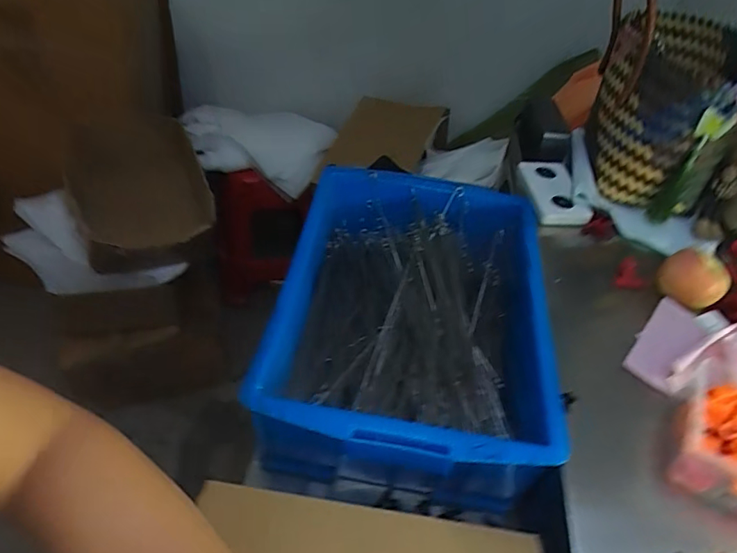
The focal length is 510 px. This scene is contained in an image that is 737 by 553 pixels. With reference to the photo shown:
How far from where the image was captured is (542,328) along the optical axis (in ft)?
1.88

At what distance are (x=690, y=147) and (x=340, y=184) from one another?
473mm

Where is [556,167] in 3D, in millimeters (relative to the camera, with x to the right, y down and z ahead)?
(303, -176, 815)

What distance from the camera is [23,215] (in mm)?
1159

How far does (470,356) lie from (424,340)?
0.06 m

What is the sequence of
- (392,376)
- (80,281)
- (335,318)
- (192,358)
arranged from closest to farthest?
1. (392,376)
2. (335,318)
3. (80,281)
4. (192,358)

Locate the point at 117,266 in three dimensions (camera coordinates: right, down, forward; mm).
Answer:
(-564, -23, 1141)

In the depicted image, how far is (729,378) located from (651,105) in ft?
1.29

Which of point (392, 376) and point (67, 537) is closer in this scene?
point (67, 537)

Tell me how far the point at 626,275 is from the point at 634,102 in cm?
26.1

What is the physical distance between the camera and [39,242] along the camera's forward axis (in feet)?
3.84

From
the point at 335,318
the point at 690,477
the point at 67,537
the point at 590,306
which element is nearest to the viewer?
the point at 67,537

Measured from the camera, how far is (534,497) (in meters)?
0.55

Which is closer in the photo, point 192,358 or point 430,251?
point 430,251

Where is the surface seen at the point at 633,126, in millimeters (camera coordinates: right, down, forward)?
(380, -216, 727)

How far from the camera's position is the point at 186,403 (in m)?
1.42

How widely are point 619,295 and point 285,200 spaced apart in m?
0.96

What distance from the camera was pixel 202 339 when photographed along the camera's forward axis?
1.39 metres

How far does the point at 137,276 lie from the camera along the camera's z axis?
1.16 metres

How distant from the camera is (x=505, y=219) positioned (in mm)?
747

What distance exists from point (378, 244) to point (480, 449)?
0.36 m

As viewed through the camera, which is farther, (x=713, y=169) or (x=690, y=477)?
(x=713, y=169)

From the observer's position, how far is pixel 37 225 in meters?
1.16
